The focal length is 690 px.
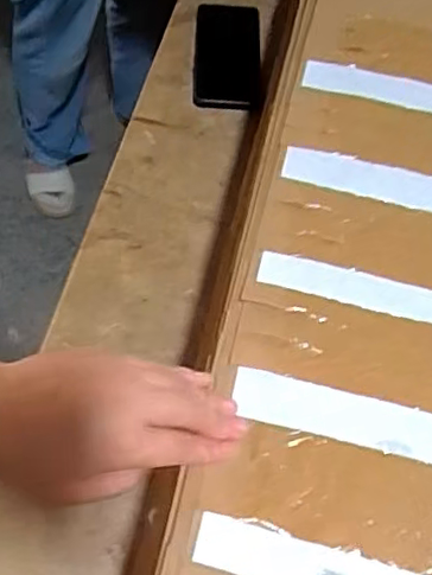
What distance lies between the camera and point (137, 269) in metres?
0.672

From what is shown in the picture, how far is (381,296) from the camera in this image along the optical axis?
0.457 m

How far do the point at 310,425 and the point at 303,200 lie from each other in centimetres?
15.5

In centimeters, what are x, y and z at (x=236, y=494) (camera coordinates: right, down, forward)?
(1.1, 11.6, 40.1)

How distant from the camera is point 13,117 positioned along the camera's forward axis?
139.1cm

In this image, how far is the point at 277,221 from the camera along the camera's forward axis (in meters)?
0.476

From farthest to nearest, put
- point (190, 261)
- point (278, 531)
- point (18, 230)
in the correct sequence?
point (18, 230) → point (190, 261) → point (278, 531)

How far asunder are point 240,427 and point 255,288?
9.0 cm

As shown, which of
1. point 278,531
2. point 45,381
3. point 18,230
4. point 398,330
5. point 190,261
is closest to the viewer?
point 45,381

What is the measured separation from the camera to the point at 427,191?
0.492 meters

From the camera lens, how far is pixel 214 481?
40.4cm

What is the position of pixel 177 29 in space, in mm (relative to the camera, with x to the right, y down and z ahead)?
(-45, -301, 787)

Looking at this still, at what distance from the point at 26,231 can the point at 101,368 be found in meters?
1.031

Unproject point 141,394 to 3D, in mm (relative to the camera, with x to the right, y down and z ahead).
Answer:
(-40, 56, 368)

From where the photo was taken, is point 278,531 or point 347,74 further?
point 347,74

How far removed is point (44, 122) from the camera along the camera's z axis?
1.236 metres

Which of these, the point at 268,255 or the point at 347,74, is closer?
the point at 268,255

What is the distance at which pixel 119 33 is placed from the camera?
1.158 meters

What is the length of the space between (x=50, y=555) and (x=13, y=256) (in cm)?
85.2

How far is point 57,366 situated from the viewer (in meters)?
0.361

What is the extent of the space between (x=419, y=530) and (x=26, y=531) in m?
0.320

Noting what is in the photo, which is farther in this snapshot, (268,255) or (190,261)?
(190,261)

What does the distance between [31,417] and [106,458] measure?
0.140ft
